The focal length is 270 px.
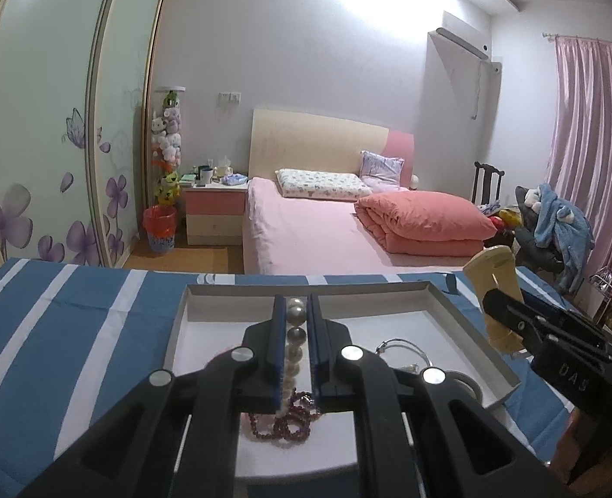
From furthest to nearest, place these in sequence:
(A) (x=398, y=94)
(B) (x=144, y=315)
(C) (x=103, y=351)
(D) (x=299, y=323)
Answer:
(A) (x=398, y=94) → (B) (x=144, y=315) → (C) (x=103, y=351) → (D) (x=299, y=323)

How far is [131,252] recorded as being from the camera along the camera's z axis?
164.6 centimetres

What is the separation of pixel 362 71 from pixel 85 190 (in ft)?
7.304

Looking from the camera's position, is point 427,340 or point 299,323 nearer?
point 299,323

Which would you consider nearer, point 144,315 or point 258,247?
point 144,315

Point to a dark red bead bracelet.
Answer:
[293,423]

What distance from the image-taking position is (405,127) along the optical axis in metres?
2.196

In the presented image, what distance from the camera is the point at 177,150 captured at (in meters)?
1.708

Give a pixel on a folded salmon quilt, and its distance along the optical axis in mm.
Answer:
(423,223), 1148 mm

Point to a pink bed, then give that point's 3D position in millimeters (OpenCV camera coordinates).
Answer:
[306,223], at (2, -131, 1390)

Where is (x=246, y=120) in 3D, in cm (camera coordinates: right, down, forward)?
(-46.2, -100.1, 188.5)

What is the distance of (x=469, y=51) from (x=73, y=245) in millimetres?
3772

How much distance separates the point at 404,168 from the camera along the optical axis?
7.413 ft

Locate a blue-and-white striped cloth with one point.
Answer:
[58,315]

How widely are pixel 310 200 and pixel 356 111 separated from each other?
0.992 metres

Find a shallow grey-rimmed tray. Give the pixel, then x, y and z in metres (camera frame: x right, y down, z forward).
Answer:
[467, 323], at (0.199, 0.094, 0.278)

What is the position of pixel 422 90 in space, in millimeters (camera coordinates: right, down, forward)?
(1148, -1506, 2069)

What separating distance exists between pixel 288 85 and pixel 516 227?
7.387 feet

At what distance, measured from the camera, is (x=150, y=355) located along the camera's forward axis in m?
0.214

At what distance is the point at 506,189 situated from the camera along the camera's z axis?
7.314 feet

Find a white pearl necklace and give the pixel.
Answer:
(296, 336)

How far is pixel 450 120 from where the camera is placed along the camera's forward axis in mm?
2264

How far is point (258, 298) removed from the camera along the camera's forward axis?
29.7 centimetres
